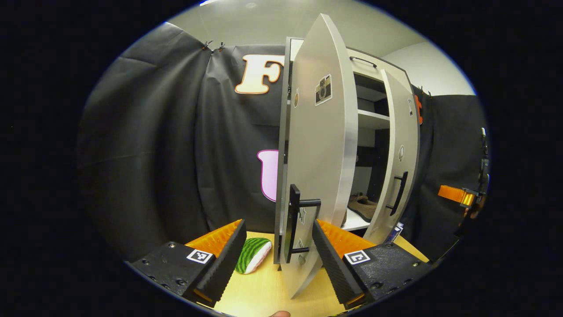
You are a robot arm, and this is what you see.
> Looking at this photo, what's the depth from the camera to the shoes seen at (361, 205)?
48.4 cm
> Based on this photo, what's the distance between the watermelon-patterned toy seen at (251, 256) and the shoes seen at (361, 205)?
51.7 cm
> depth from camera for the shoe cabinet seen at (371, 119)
40.1 cm
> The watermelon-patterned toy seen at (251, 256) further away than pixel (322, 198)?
yes
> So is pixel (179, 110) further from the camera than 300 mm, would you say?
yes
